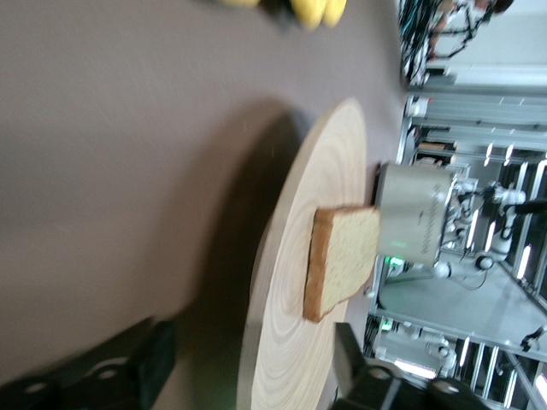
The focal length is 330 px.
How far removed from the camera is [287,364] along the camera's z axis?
0.26 m

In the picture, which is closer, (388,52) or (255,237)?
(255,237)

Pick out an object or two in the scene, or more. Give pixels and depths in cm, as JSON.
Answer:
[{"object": "plate", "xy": [282, 291], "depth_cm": 21.9}]

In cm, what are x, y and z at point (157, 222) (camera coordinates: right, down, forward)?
(-5.0, 0.6, 13.9)

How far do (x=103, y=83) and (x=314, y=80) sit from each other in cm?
21.6

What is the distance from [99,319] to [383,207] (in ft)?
2.48

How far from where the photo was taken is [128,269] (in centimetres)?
12.8

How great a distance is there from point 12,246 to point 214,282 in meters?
0.11

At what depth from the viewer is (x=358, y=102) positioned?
48.6cm

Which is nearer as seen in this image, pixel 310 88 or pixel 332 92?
pixel 310 88

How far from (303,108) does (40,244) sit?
0.733 ft

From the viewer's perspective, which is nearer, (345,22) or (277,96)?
(277,96)

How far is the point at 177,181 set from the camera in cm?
14.6

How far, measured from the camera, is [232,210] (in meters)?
0.20

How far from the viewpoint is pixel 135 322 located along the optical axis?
0.449 feet

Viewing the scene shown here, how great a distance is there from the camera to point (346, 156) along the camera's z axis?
0.30m

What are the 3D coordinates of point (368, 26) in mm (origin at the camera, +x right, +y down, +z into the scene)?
(130, -255, 460)

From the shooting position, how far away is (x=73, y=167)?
0.329ft
